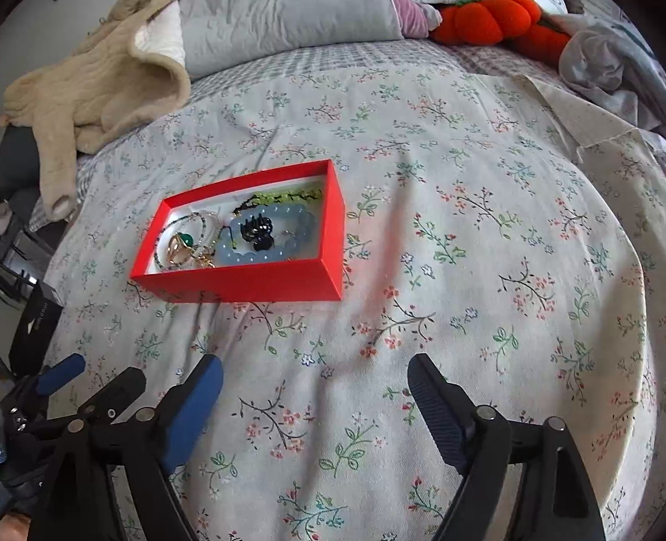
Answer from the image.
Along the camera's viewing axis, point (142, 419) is 5.6 cm out.
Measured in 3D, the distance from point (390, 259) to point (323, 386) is 10.9 cm.
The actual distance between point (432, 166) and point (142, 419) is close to 29.5 cm.
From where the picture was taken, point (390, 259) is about 21.2 cm away.
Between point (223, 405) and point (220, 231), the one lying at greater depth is point (220, 231).
